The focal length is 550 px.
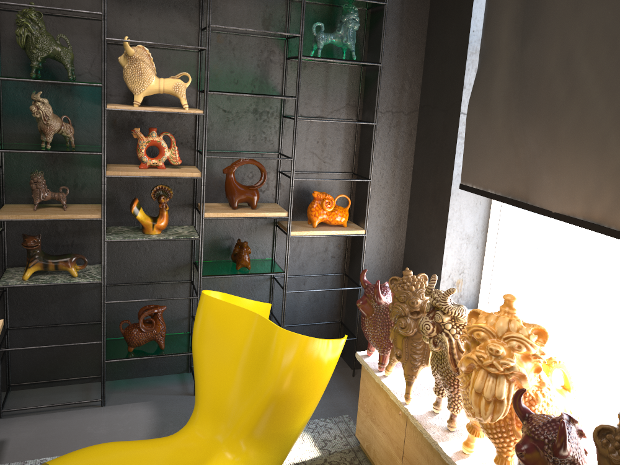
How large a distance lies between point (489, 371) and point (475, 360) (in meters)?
0.05

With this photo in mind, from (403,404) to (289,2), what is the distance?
223 centimetres

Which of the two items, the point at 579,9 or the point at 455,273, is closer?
the point at 579,9

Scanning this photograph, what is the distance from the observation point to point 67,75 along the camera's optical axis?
2811mm

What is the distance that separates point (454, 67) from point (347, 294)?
5.26 feet

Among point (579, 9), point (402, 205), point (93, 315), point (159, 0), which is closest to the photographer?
point (579, 9)

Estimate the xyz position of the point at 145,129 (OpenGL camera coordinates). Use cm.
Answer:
(-91, 57, -301)

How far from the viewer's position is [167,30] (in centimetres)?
291

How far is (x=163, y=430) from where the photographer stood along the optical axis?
9.52 feet

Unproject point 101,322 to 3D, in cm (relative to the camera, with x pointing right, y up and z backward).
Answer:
(-110, -47, -294)

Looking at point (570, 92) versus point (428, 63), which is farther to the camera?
point (428, 63)

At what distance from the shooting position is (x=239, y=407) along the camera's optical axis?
2166 mm

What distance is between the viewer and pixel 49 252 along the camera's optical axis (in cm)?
302

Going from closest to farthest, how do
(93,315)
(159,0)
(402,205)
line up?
(159,0), (93,315), (402,205)

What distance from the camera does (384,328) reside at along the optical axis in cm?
249

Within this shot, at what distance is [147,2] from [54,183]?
1.09 meters

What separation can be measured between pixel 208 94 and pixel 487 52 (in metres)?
1.44

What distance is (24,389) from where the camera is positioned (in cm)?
317

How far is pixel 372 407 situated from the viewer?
2.66 meters

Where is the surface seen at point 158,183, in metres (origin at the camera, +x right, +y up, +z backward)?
(-0.86, 0.28, -3.11)

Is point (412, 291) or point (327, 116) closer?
point (412, 291)

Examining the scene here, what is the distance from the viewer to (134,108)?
107 inches

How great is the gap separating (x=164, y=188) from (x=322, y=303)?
1314 mm
